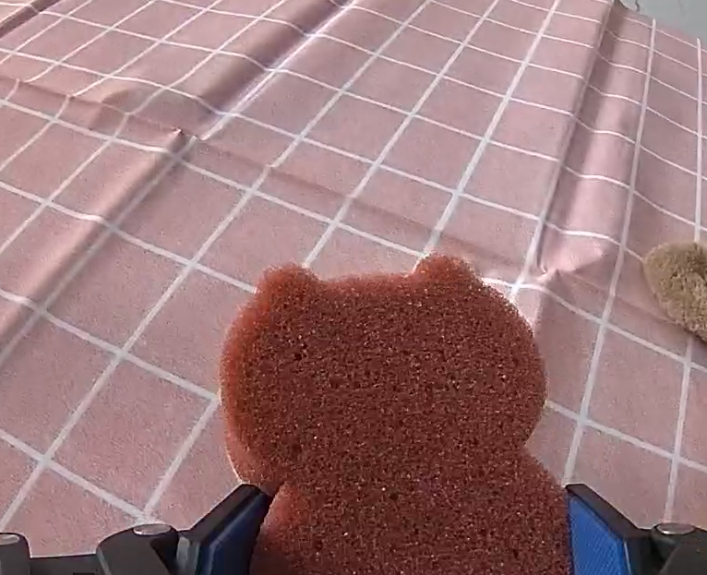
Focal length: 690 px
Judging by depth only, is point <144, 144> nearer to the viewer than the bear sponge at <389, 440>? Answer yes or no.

no

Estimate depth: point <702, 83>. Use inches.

16.2

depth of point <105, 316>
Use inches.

9.3

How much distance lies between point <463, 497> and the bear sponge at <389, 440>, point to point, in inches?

0.7

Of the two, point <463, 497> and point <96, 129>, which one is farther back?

point <96, 129>

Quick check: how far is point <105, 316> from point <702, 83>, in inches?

15.7

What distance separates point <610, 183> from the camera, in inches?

12.3

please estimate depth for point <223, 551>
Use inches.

4.3

